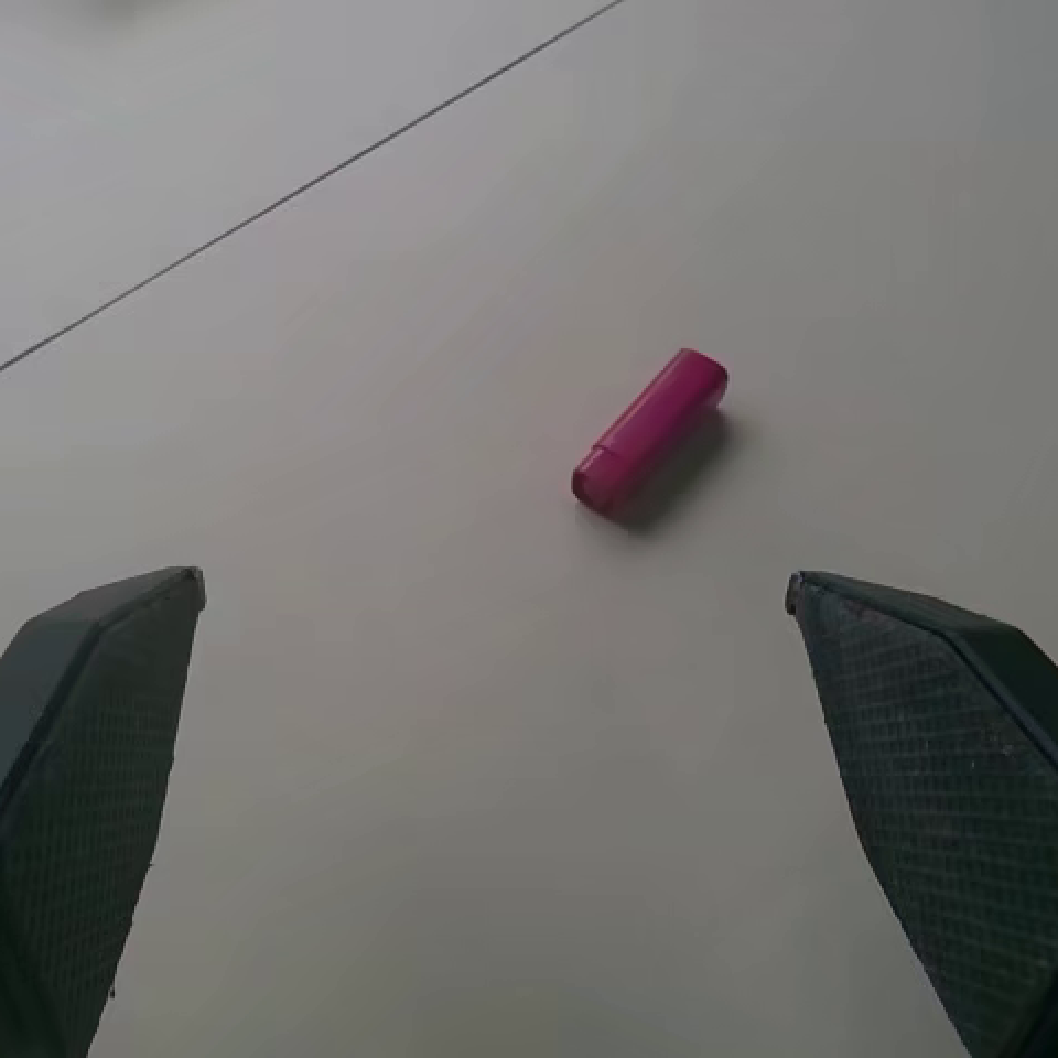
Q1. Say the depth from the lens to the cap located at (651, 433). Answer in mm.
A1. 151mm

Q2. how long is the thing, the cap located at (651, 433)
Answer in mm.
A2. 35mm

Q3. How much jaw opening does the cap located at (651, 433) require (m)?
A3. 0.011m

